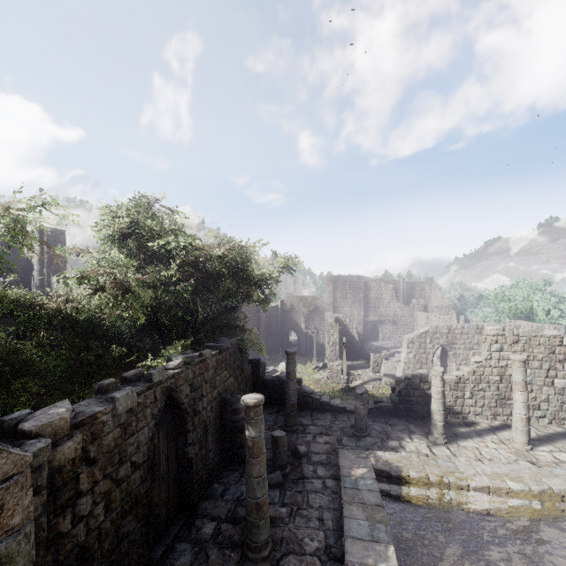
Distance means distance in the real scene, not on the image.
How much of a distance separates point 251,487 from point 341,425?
341 inches

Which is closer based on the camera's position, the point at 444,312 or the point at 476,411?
the point at 476,411

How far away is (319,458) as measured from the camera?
11.8 metres

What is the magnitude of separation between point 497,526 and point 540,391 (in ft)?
30.2

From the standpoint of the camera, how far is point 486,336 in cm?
1562

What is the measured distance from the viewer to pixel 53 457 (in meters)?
4.51

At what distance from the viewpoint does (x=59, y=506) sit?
15.3 ft

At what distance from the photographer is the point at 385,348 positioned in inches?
1558

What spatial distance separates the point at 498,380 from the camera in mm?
15031

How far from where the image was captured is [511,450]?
12297 mm

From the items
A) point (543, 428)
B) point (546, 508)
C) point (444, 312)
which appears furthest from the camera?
point (444, 312)

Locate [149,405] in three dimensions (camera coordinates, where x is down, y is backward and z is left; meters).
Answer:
(3.03, -7.00, 3.31)

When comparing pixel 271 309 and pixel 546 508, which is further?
pixel 271 309

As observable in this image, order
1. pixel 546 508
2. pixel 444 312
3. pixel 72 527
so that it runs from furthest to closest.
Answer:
pixel 444 312 > pixel 546 508 > pixel 72 527

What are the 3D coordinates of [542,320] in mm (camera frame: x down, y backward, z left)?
(4428, -33344, -30582)

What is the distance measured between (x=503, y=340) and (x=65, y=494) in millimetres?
18550

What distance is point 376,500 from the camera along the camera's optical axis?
8.79m

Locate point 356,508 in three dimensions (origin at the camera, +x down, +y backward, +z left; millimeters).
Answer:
(6718, -8414, -2196)

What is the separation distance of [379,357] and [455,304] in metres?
39.6

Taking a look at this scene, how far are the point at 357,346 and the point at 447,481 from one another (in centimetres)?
2757

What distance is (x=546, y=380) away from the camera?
1466cm

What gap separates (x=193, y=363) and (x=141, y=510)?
3.81m
